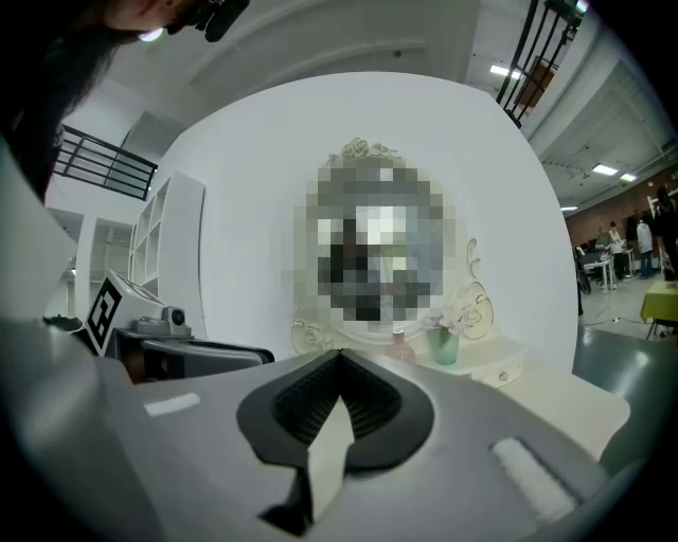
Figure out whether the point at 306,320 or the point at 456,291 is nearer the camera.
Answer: the point at 456,291
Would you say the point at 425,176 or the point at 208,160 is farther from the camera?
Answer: the point at 208,160
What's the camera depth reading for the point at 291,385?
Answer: 5.9cm
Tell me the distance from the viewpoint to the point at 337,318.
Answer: 47.9cm
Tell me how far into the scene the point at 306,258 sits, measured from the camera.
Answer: 52.2cm
